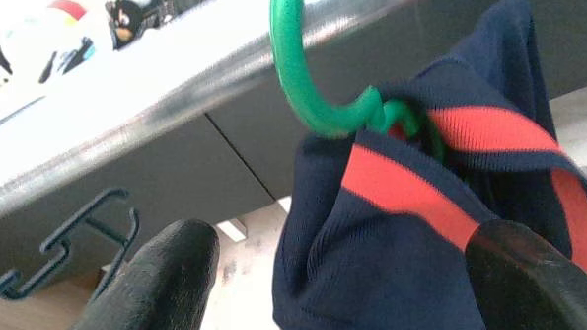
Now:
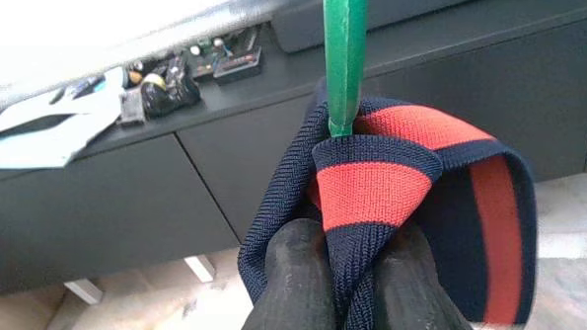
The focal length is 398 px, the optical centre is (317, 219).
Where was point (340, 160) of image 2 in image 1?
moved
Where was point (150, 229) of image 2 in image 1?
[178, 202]
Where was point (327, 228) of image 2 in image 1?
moved
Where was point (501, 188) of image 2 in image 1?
moved
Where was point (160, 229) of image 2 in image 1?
[189, 200]
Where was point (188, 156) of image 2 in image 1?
[209, 119]
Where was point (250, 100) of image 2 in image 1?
hidden
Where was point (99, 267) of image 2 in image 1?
[132, 247]
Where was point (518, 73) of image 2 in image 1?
out of view
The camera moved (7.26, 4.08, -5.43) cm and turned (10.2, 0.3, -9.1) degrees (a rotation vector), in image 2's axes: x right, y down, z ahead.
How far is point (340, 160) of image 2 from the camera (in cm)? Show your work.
In image 1: it moved, so can't triangulate
Depth: about 7.7 cm
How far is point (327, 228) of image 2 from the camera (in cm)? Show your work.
In image 1: it moved, so can't triangulate
Depth: about 7.6 cm
